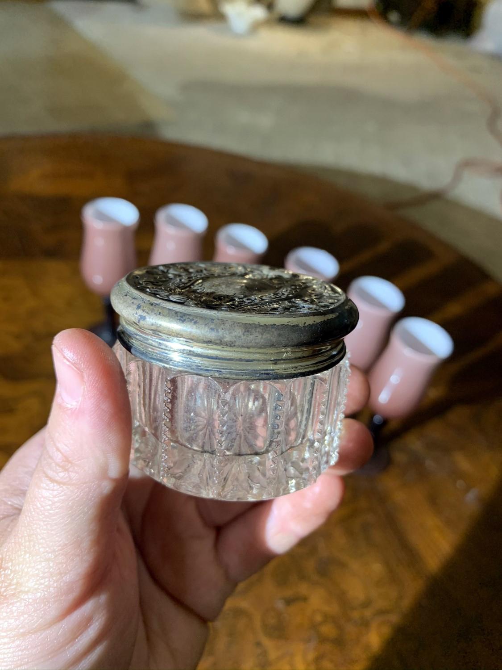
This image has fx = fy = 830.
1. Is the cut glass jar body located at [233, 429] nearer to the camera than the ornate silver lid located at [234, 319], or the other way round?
The ornate silver lid.
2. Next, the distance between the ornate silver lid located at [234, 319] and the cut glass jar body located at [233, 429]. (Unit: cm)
About 5.3 cm.
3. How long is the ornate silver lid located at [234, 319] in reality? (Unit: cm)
About 7.4 cm.
